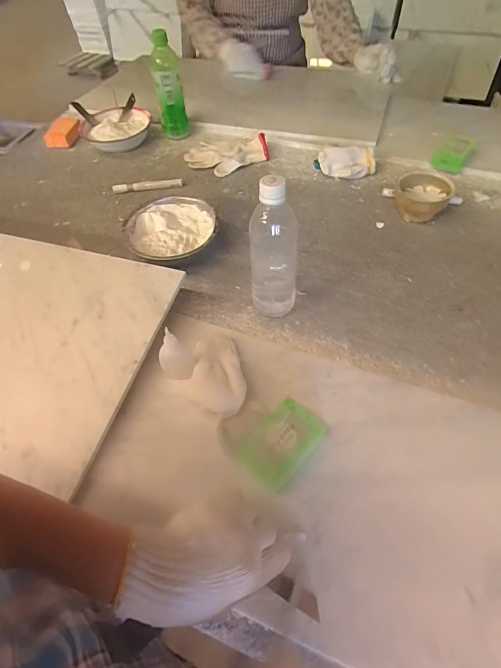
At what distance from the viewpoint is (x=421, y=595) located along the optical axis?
36.5 cm

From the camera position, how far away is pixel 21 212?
0.774 metres

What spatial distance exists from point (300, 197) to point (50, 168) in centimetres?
55.6

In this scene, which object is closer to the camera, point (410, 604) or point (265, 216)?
point (410, 604)

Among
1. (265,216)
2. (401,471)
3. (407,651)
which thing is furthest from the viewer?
(265,216)

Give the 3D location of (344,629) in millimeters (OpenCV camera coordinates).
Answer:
(86, 271, 352)

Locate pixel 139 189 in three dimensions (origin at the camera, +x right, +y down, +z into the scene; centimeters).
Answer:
(-22.5, -29.3, 77.7)

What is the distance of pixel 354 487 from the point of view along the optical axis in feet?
1.373

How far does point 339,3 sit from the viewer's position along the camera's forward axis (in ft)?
3.521

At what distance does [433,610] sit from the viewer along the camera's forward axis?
35.9 centimetres

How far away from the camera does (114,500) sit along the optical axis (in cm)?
42.0

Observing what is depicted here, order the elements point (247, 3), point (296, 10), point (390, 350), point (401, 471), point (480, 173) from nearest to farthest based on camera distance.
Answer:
point (401, 471), point (390, 350), point (480, 173), point (247, 3), point (296, 10)

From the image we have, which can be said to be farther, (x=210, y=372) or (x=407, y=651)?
(x=210, y=372)

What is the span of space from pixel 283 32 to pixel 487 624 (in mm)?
1374

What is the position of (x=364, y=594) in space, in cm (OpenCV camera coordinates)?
(10.9, 24.9, 36.7)

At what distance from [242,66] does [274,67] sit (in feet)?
0.294

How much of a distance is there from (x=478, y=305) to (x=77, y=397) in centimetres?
58.0

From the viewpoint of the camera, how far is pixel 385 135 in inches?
33.57

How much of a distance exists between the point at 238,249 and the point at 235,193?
0.555 feet

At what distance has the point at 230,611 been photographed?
36.6 cm

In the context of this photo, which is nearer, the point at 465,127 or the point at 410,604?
the point at 410,604

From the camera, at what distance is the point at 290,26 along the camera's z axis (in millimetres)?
1128

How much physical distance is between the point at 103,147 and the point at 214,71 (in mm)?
442
